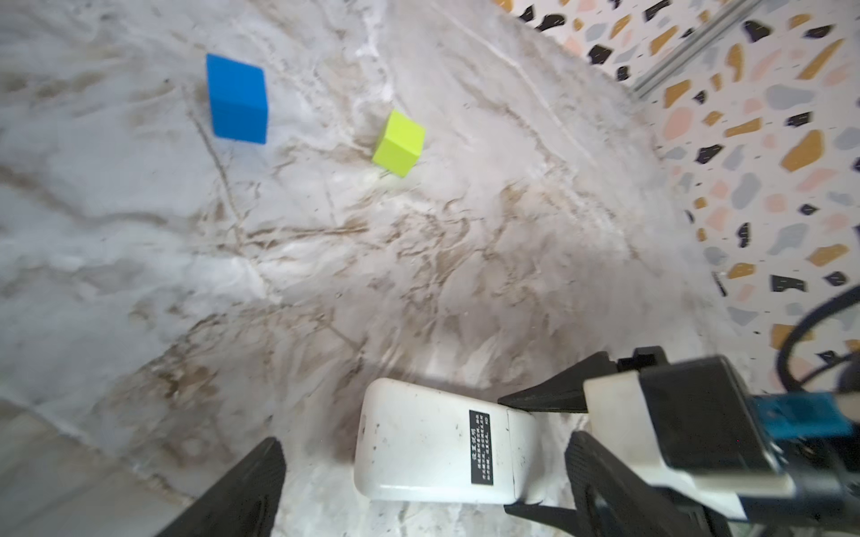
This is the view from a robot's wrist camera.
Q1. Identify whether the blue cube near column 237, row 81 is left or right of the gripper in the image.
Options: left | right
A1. left

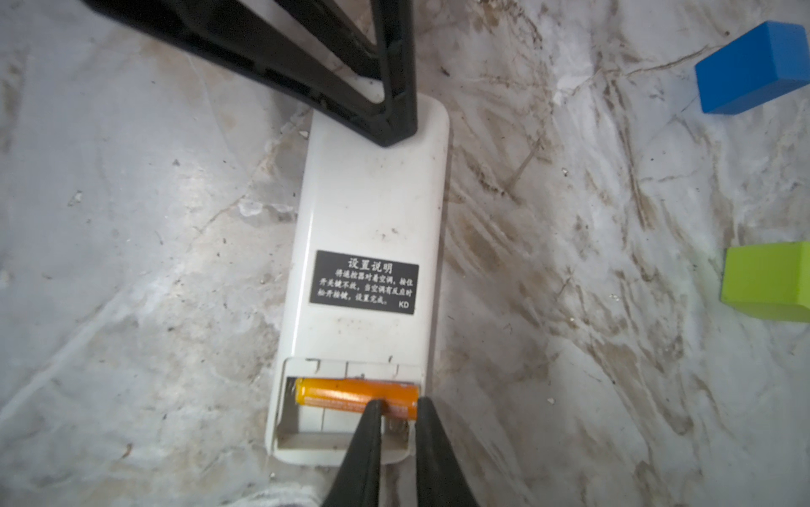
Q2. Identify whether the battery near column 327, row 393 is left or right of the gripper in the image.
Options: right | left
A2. left

